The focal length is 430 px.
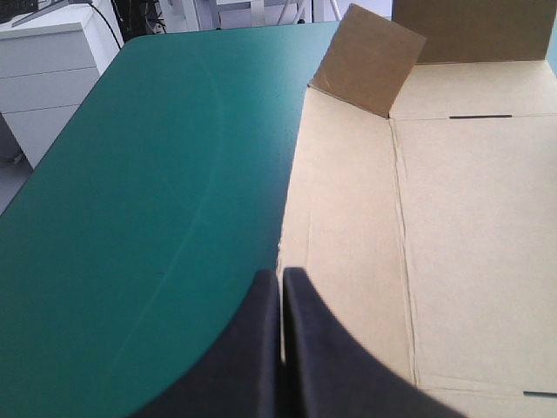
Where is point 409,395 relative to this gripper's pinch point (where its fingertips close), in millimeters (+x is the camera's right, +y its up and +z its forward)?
(18, 2, -58)

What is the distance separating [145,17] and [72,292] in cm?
215.7

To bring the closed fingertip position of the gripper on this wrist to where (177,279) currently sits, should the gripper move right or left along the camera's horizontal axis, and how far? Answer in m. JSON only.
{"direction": "left", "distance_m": 0.078}

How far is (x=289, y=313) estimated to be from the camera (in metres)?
0.09

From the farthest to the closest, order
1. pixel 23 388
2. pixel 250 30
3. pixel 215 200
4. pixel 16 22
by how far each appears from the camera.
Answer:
pixel 16 22 → pixel 250 30 → pixel 215 200 → pixel 23 388

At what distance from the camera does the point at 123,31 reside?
2.11 meters

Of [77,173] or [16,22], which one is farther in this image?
[16,22]

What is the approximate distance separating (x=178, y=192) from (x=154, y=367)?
177mm

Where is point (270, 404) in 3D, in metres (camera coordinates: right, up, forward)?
(-0.001, -0.031, 0.062)

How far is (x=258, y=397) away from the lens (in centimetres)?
6.3

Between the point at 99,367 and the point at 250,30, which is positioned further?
the point at 250,30

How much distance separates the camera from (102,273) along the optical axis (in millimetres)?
352

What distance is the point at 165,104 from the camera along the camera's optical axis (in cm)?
55.5

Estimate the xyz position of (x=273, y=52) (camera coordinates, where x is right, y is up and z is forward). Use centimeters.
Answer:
(-0.2, 20.2, 64.4)

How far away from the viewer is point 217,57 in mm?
649

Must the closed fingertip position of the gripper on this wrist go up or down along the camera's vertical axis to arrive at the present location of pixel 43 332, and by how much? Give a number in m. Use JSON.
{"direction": "down", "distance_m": 0.074}

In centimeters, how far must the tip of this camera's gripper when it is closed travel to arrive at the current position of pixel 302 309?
2.9

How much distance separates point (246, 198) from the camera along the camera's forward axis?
0.41 m

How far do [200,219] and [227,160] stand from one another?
0.09m

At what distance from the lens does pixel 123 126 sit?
522mm

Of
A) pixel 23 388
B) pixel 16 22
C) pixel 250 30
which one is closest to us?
pixel 23 388

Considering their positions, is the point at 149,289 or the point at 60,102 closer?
the point at 149,289

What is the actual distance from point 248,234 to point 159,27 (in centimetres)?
223.5

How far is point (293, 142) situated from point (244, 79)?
0.549ft

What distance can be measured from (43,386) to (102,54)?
1530 millimetres

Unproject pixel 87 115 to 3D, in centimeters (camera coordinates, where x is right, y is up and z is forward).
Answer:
(-23.9, 9.2, 55.2)

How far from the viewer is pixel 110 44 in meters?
1.71
